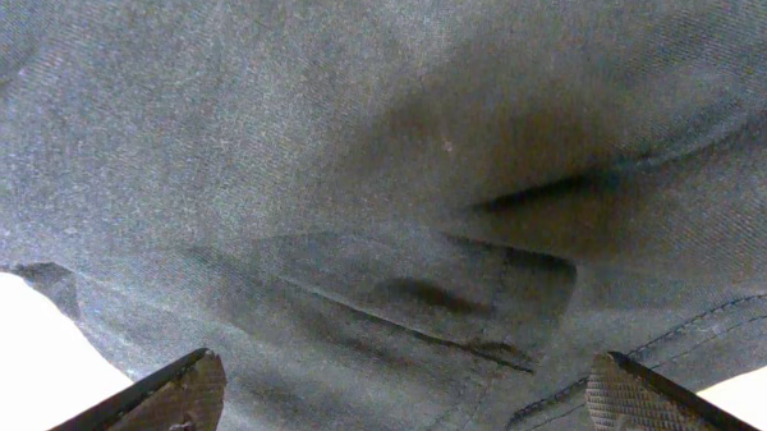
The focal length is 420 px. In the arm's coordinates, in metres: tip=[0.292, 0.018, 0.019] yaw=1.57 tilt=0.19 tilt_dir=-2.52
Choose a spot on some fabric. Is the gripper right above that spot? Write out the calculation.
Fabric: at (458, 256)
Spot straight below the gripper: (414, 321)
Gap right in the image ≈ 0.011 m
Gap up in the image ≈ 0.021 m
Image right, in the arm's axes = (cos(yaw), sin(yaw)) = (cos(1.57), sin(1.57)) = (0.001, 1.000)
Image up, in the arm's axes = (-sin(yaw), cos(yaw)) = (-1.000, 0.001)
Move = gap right × image right + gap up × image up = 0.011 × (0.001, 1.000) + 0.021 × (-1.000, 0.001) = (-0.021, 0.011) m
New position = tip + move = (0.292, 0.018) + (-0.021, 0.011) = (0.271, 0.029) m
Length of the move = √((-0.021)² + 0.011²) = 0.024 m
Lined up (within 0.02 m)? 0.024 ≥ 0.02, so no
